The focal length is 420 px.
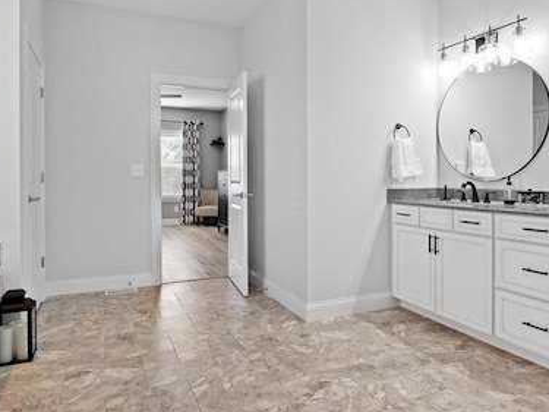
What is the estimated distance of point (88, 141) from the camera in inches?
149

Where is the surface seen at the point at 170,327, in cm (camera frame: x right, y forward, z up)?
(-74, 298, -85)

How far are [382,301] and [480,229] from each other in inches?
41.9

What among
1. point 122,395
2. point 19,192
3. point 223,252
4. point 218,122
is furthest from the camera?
point 218,122

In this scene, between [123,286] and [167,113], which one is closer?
[123,286]

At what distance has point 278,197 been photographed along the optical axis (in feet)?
11.7

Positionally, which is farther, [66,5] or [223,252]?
[223,252]

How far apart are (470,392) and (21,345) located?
2.44 metres

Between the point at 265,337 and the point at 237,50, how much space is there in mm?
3001

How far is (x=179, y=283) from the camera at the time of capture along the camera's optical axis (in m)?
4.16

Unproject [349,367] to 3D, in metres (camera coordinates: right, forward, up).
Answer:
(0.42, 2.40, -0.90)

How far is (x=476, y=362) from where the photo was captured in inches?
97.3

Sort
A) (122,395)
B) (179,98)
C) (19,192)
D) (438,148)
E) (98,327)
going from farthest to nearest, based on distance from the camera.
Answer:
(179,98)
(438,148)
(98,327)
(19,192)
(122,395)

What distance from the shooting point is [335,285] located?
10.6 feet

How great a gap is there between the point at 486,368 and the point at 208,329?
1.74m

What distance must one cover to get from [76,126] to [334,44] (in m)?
2.39

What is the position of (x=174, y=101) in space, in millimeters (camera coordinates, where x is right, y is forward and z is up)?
(-2027, 8370, 2119)

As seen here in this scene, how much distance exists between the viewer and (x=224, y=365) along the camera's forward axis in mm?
2404

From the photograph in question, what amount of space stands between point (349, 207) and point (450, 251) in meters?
0.78

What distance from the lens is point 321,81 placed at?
3.08 meters

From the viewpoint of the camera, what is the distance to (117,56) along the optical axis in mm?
3865

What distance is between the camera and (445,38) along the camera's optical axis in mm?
3494
